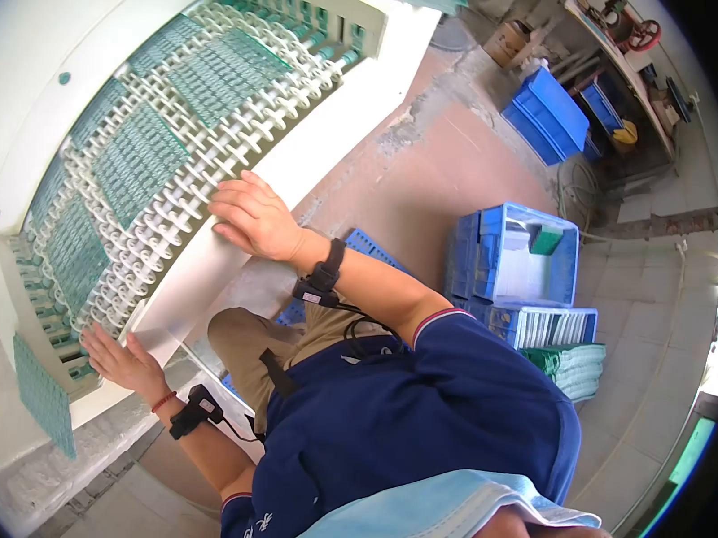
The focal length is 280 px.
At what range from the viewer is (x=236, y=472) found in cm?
31.2

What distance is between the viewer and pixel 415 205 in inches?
50.93

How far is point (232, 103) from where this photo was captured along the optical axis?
0.293 meters

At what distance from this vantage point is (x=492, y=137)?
1331 mm

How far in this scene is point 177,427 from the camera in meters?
0.305

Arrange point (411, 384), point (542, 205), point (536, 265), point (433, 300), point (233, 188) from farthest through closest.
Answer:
point (542, 205), point (536, 265), point (433, 300), point (233, 188), point (411, 384)

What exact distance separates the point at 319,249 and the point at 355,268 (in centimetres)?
5.6

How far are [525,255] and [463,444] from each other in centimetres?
104.1

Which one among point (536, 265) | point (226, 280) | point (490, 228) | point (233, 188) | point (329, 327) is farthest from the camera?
point (536, 265)

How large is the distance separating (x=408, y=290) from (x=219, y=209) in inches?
10.45

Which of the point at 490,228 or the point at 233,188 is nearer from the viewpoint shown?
the point at 233,188

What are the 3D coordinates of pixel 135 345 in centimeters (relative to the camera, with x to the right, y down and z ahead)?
(-32.0, 11.8, 29.2)

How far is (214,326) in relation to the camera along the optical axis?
2.164ft

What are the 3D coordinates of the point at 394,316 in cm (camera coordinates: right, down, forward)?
(5.1, 6.6, 38.0)

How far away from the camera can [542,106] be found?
3.409 ft

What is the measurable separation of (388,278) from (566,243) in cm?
107.3

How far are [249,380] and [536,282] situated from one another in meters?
1.129

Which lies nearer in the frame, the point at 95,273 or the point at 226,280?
the point at 95,273

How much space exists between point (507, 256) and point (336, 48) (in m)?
0.884

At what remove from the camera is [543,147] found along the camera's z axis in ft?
4.069

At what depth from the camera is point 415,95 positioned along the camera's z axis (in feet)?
4.204

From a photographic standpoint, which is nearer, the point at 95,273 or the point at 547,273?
the point at 95,273

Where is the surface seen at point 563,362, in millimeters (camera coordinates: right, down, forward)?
(631, 284, 628)
